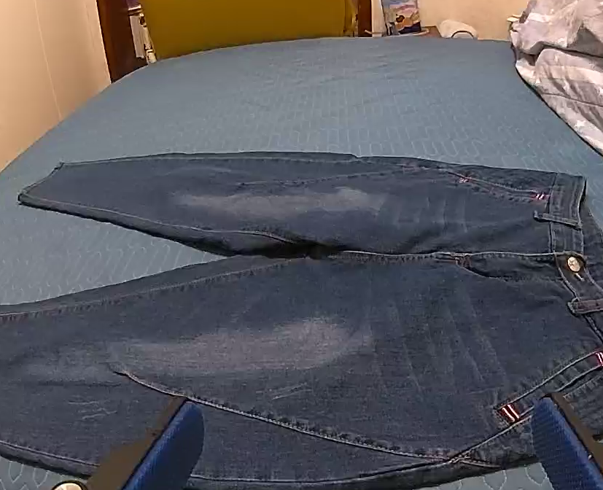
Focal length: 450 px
Is the spot at pixel <484, 166> farther from the camera than the spot at pixel <335, 439>? Reply YES or NO.
Answer: YES
Give me the range from the camera to the spot at pixel <466, 257>. Answer in a sentence.
Answer: In this image, the depth of the spot at pixel <466, 257> is roughly 43.7 centimeters.
Depth-wise, how much farther is the spot at pixel <278, 213> than the spot at pixel <498, 460>? Answer in a sentence.
Answer: Seen from the camera, the spot at pixel <278, 213> lies further off than the spot at pixel <498, 460> by about 29.7 centimeters.
63 centimeters: is the spot at pixel <353, 47> farther than that from the camera? Reply YES or NO.
Answer: YES
